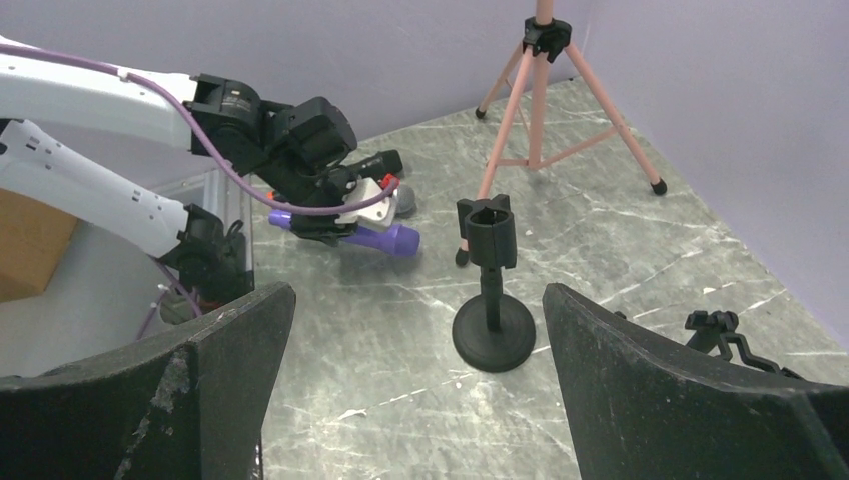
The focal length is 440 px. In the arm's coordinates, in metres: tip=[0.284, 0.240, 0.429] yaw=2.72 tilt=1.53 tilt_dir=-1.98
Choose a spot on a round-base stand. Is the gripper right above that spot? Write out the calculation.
Round-base stand: at (497, 350)
Where the gripper would land: below the image
Error right in the image ≈ 0.036 m
Error up in the image ≈ 0.151 m
Image right, in the arm's axes = (cos(yaw), sin(yaw)) = (cos(2.72), sin(2.72)) = (-0.912, 0.409)
Image up, in the arm's axes = (-sin(yaw), cos(yaw)) = (-0.409, -0.912)
Move = error right × image right + error up × image up = 0.036 × (-0.912, 0.409) + 0.151 × (-0.409, -0.912) = (-0.095, -0.123) m
Goal = tip + move = (0.284, 0.240) + (-0.095, -0.123) = (0.189, 0.117) m
Length of the move = √((-0.095)² + (-0.123)²) = 0.155 m
Lined up (within 0.02 m)? 0.155 ≥ 0.02, so no
